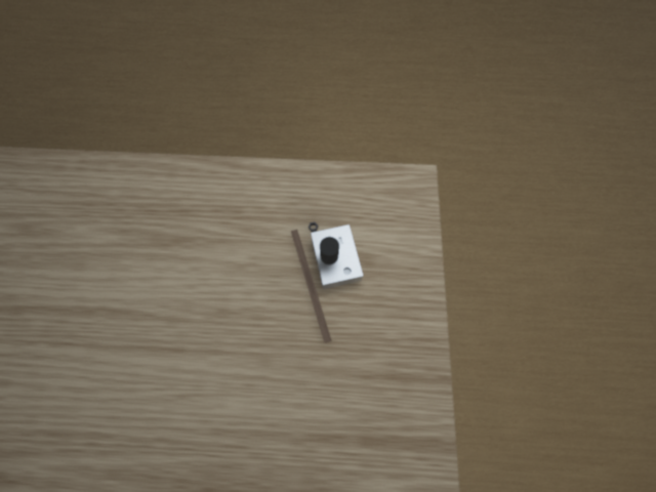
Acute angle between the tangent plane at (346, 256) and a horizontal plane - 0°
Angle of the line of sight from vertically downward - 20°
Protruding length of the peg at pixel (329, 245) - 4.9 cm
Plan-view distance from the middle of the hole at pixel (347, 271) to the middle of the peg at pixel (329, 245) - 4.0 cm
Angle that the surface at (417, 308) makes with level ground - 0°
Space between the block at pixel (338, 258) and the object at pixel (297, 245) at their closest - 1.2 cm
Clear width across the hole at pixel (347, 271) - 1.4 cm
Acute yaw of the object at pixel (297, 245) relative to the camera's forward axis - 17°
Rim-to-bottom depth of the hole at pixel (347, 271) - 1.0 cm
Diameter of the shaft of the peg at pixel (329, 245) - 3.2 cm
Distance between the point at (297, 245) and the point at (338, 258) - 8.4 cm
